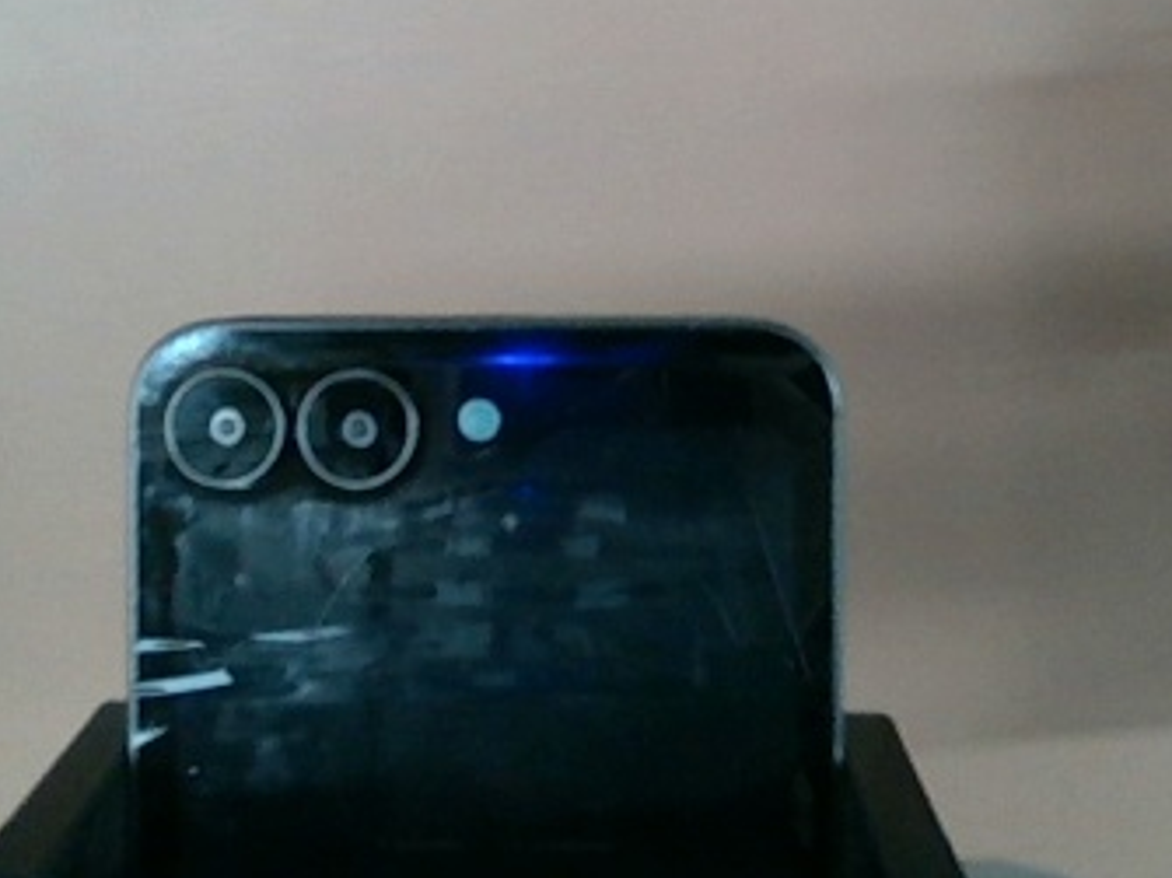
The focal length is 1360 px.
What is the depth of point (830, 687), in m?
0.138
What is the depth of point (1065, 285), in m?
0.419
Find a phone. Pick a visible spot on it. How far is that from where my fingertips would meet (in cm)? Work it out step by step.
Where the fingertips would meet: at (507, 764), depth ≈ 16.4 cm
Phone: at (484, 669), depth ≈ 13.8 cm
Forward = object depth − fingertip depth = 13.8 − 16.4 = -2.6 cm
Right of the fingertips ≈ -0.1 cm
Down from the fingertips ≈ -1.9 cm
Total distance = √(forward² + right² + down²) = √((-2.6)² + (-0.1)² + (-1.9)²) = 3.2 cm
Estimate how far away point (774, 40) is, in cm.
40.1
